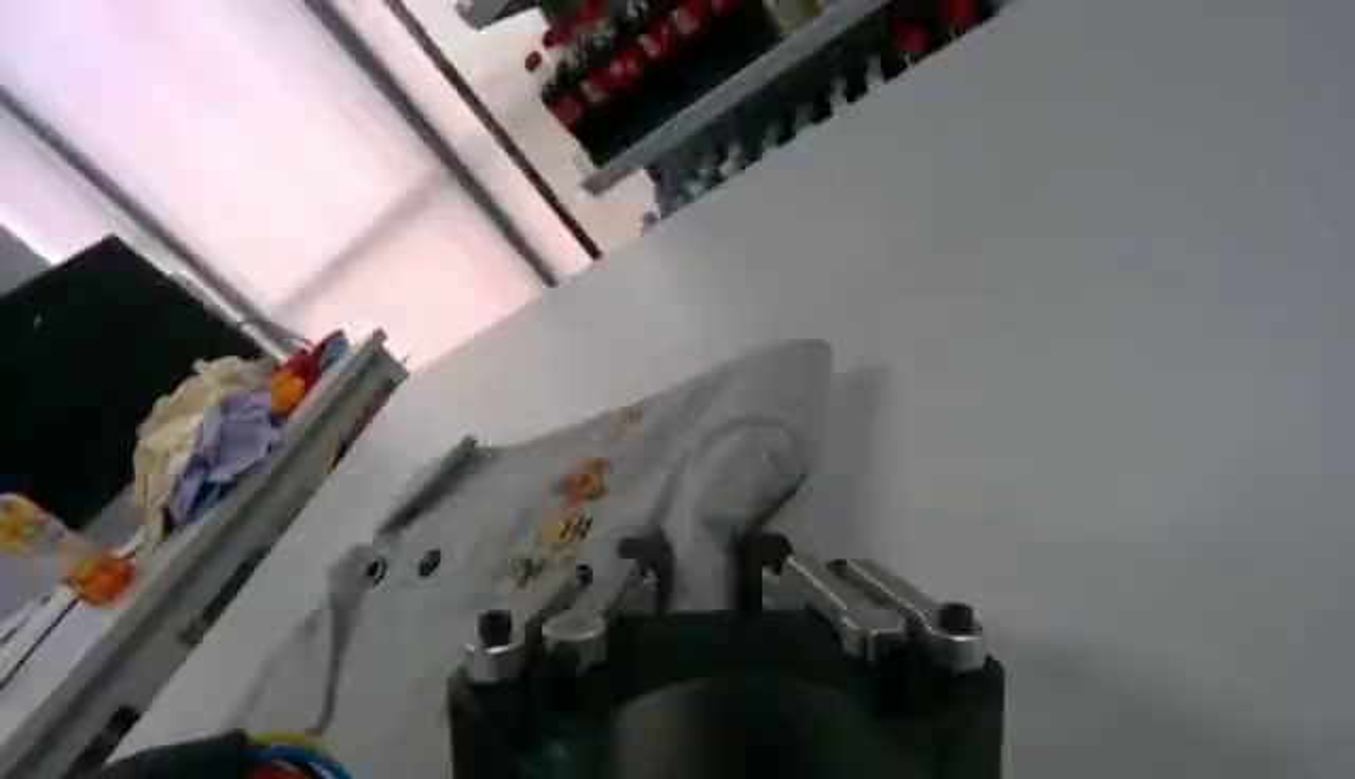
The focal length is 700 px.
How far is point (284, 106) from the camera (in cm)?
209.2
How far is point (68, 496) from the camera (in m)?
1.133
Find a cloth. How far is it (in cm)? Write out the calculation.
Position in the image: (238, 435)
Endpoints: (172, 494), (270, 400)
Span in the image = sqrt((270 - 172)^2 + (494 - 400)^2) = 136 px
Real span ≈ 21.6 cm
Depth = focal length * real span / span in the image = 700 * 21.6 / 136 = 111.2 cm
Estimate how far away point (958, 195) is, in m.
0.308
